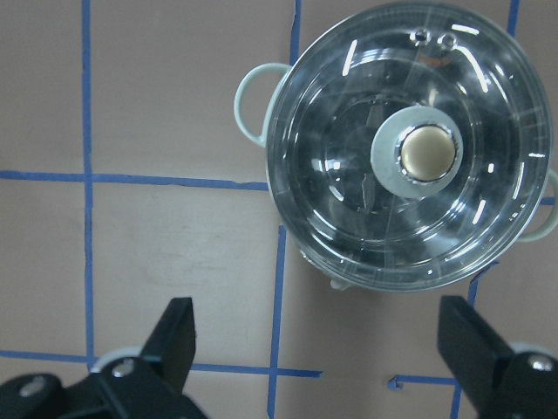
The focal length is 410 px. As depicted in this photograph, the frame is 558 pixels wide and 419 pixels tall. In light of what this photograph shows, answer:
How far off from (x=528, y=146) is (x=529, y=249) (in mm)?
199

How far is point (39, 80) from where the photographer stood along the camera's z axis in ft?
1.551

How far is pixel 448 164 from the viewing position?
0.925 feet

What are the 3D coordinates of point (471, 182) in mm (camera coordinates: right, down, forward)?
(175, -25, 386)

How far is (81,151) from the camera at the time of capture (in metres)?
0.484

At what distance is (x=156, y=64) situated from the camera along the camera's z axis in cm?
46.7

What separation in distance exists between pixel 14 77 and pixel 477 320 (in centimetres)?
54.5

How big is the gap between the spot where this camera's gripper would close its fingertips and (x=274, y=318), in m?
0.369

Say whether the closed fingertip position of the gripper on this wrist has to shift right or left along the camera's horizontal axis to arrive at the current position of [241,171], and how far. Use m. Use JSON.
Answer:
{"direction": "left", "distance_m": 0.065}

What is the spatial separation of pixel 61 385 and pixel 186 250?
41.0cm

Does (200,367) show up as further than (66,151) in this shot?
Yes

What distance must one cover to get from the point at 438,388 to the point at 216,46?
19.78 inches

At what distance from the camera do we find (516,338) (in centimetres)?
51.1

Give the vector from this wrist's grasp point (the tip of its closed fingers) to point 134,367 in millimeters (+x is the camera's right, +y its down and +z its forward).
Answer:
(-49, 1, -59)

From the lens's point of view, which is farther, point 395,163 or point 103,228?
point 103,228

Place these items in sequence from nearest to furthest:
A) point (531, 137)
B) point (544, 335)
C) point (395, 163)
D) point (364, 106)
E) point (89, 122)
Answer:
point (395, 163) < point (531, 137) < point (364, 106) < point (89, 122) < point (544, 335)

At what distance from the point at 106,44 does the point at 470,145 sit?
40.7 centimetres

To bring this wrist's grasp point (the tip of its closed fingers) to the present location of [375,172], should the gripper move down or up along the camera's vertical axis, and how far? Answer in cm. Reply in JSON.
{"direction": "up", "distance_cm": 6.6}

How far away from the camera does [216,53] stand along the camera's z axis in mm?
464

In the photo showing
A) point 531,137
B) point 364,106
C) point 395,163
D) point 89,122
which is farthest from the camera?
point 89,122

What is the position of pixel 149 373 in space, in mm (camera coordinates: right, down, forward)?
(-33, 40, 99)

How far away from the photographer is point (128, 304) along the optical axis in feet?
1.689

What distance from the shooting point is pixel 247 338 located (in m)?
0.519

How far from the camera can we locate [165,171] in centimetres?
48.7

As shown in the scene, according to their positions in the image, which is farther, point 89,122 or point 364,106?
point 89,122

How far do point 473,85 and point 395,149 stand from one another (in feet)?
0.423

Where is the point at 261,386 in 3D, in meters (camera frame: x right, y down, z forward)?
(-0.031, 0.231, 0.529)
